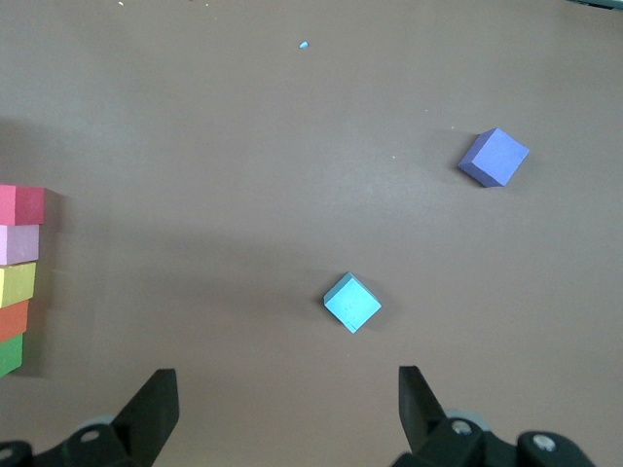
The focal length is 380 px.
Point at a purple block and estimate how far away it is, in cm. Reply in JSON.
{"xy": [18, 238], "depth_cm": 56.7}
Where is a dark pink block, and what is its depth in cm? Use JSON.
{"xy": [22, 203], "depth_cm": 55.9}
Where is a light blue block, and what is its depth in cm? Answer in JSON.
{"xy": [348, 301], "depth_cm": 55.5}
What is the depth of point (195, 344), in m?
0.620
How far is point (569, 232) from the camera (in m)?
0.598
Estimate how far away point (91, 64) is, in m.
0.586
